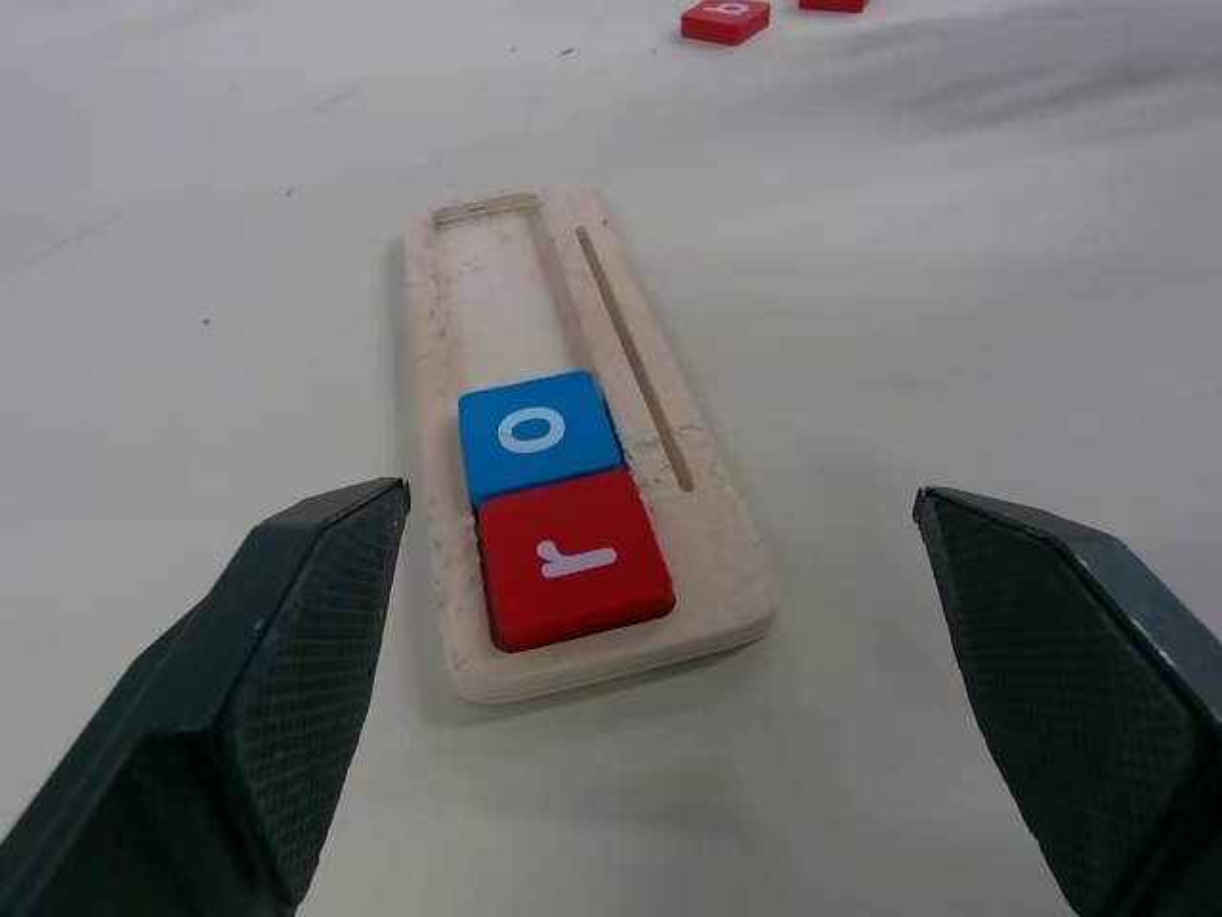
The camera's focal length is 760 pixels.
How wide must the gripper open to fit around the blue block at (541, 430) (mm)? 32 mm
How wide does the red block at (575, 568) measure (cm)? 3.2 cm
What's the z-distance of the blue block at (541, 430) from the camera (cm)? 16.1 cm
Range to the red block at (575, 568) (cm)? 13.6 cm
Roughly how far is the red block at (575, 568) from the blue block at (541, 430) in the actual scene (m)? 0.037 m
